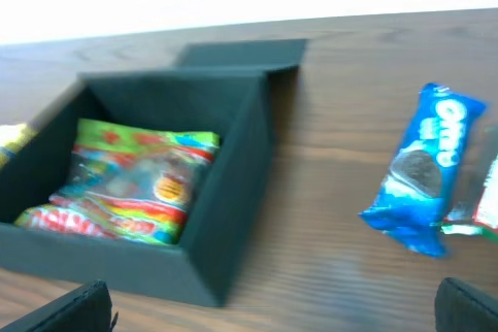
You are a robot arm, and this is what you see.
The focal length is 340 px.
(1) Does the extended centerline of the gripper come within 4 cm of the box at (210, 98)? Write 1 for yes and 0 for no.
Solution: 0
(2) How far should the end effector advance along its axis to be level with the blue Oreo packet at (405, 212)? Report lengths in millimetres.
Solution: 125 mm
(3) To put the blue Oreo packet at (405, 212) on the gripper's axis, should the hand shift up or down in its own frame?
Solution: down
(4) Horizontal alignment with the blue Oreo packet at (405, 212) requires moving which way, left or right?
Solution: right
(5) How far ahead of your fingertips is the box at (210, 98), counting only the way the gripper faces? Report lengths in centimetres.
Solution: 25.3 cm
